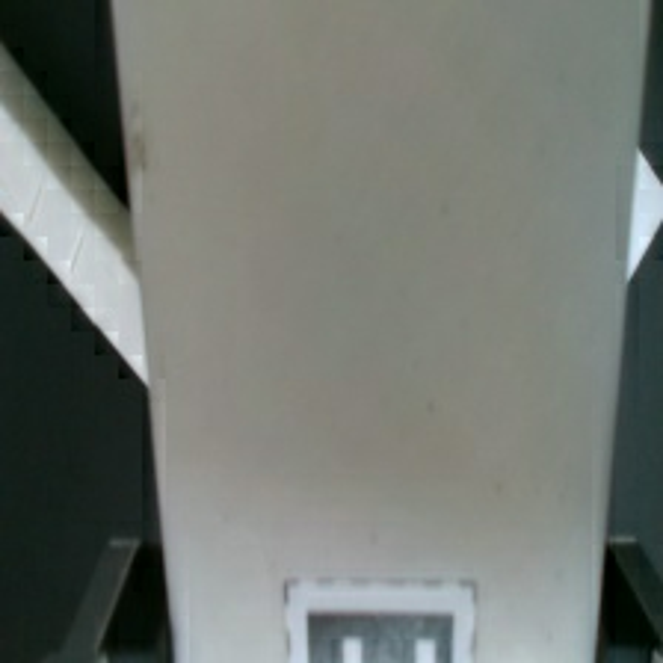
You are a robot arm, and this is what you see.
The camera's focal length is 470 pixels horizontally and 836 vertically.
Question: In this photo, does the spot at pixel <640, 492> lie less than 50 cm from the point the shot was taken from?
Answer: yep

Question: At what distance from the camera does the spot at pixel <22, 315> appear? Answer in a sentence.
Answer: The spot at pixel <22, 315> appears at a camera distance of 20.6 cm.

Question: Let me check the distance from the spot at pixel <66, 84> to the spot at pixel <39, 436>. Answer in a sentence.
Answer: The spot at pixel <66, 84> and the spot at pixel <39, 436> sit about 9.0 cm from each other.

